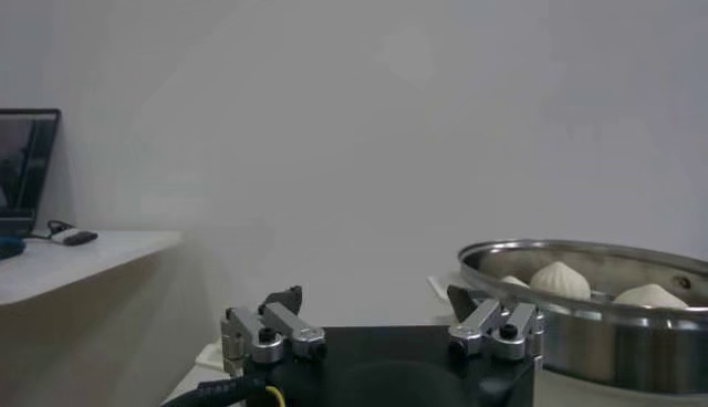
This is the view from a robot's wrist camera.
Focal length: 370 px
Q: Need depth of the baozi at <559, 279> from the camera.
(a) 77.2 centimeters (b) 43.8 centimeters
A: (b)
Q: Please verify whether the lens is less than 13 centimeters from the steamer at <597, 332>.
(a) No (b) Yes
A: (a)
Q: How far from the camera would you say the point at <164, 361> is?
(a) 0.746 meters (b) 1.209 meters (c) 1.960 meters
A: (a)
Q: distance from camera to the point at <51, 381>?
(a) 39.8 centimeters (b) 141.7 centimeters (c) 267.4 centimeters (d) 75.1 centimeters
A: (d)
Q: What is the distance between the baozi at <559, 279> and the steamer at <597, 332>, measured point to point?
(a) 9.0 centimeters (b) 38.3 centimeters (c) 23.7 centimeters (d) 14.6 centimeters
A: (d)
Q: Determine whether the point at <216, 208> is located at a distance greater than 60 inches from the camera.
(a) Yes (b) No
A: (b)
